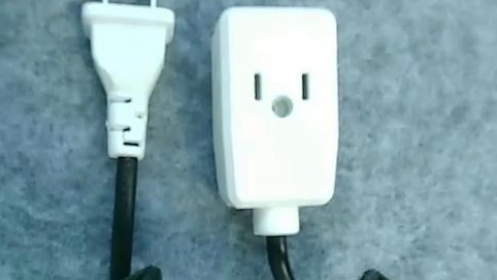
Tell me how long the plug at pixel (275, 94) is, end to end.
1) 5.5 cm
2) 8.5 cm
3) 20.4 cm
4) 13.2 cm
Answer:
1
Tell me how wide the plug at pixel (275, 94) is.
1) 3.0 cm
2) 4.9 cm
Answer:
1
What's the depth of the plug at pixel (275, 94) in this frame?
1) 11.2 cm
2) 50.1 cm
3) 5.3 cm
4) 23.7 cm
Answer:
1
